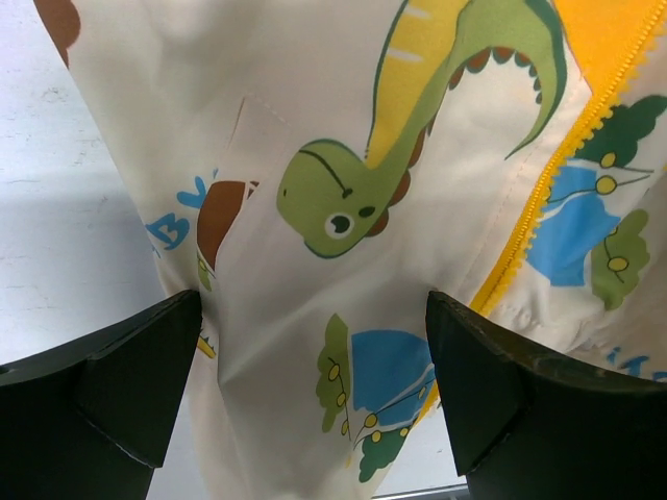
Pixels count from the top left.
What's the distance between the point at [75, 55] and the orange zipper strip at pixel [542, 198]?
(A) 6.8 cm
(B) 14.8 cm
B
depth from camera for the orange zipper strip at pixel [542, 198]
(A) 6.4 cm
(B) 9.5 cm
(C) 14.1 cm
C
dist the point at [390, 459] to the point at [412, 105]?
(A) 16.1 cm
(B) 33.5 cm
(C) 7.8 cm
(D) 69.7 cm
A
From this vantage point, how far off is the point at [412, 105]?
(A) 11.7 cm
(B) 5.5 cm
A
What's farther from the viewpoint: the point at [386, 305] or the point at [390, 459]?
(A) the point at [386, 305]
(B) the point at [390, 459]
B
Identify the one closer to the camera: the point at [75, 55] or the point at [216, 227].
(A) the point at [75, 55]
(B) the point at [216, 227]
A
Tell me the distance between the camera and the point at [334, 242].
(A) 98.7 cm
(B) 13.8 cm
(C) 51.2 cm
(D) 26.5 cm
B
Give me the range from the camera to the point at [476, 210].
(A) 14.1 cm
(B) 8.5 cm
A
